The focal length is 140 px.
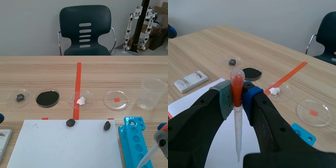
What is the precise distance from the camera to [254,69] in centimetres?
55.4

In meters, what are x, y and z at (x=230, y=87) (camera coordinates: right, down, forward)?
(-0.017, 0.002, 0.107)

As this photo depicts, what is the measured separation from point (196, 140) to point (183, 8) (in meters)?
1.288

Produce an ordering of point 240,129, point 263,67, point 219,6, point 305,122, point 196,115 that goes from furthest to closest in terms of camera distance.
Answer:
point 219,6, point 263,67, point 305,122, point 240,129, point 196,115

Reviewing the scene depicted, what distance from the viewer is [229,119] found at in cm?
37.8

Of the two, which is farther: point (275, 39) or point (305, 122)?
point (275, 39)

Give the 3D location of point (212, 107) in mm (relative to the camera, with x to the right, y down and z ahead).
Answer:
(-25, 15, 86)

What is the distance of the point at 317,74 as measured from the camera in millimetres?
531

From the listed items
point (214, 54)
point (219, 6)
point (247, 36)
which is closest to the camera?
point (214, 54)

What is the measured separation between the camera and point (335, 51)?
1112mm

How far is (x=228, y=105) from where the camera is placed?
0.358ft

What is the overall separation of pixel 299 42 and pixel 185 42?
3.106 ft

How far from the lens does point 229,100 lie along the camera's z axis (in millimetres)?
109

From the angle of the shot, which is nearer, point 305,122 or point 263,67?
point 305,122

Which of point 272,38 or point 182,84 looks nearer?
point 182,84

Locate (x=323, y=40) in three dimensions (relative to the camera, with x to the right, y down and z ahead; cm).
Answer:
(57.0, -34.3, 108.0)

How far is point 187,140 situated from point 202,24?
50.99 inches

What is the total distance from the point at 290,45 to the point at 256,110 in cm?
129.2

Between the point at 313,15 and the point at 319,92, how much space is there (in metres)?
0.883

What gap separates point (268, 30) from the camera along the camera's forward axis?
3.927ft

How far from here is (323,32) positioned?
1044 mm

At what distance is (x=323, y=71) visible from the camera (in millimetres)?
545

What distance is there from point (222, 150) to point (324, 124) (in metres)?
0.272
